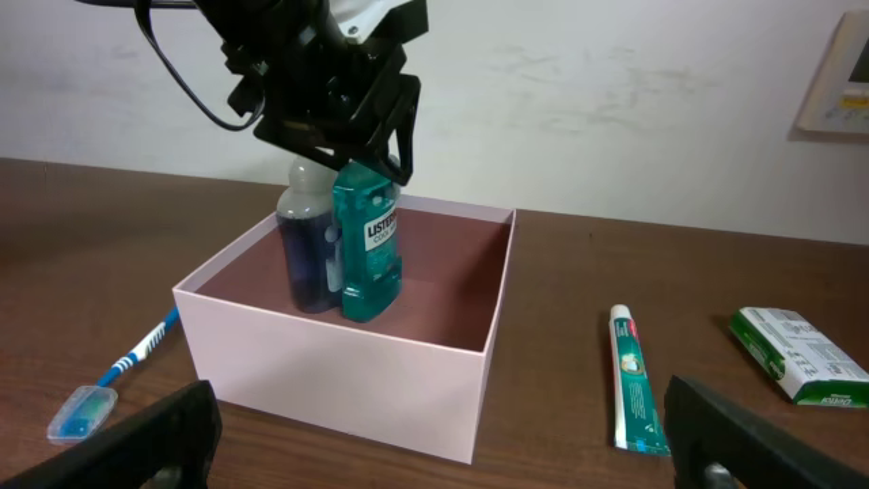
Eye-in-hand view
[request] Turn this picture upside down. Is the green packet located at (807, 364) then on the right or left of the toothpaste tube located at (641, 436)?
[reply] left
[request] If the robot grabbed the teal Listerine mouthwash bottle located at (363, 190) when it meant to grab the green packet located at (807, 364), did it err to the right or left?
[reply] left
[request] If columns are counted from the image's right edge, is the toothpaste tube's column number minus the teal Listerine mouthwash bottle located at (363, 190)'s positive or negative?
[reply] negative
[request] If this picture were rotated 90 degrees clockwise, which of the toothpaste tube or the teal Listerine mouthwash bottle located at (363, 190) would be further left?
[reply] the toothpaste tube
